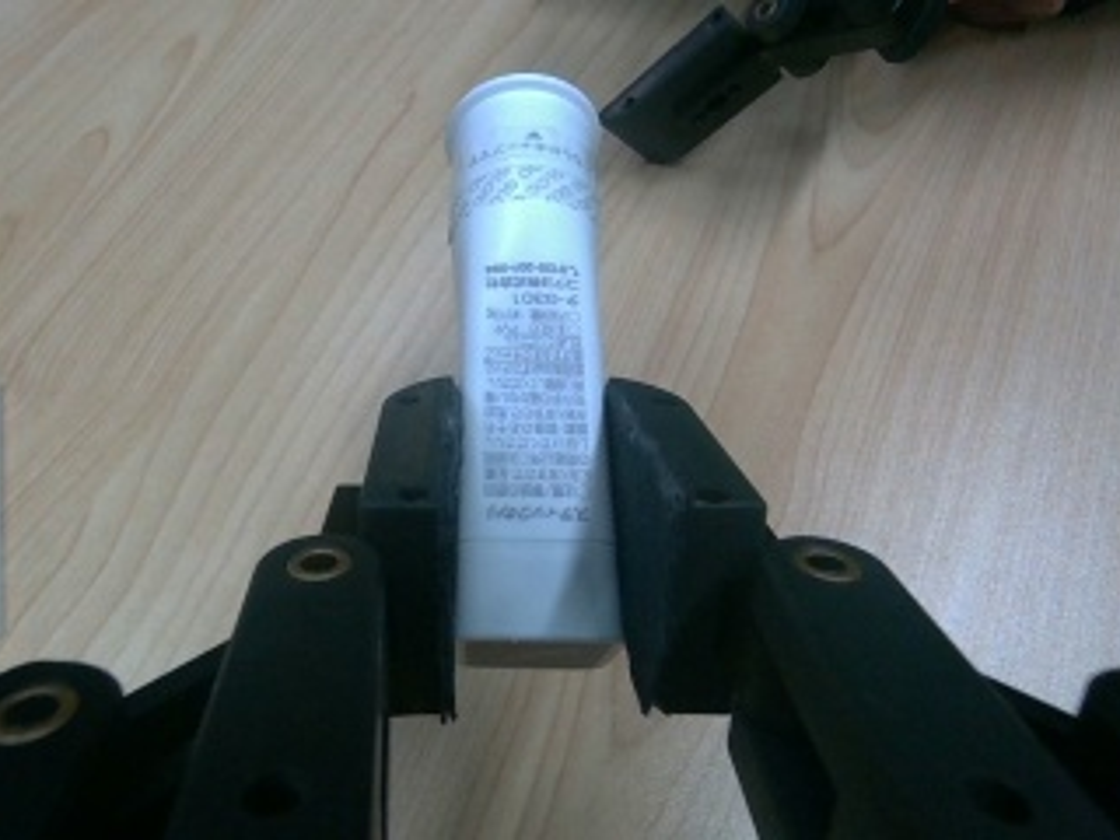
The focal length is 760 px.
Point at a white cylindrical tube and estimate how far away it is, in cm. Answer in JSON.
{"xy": [537, 579], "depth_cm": 9.0}
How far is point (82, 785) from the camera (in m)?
0.054
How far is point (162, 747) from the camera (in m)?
0.066
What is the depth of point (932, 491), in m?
0.155
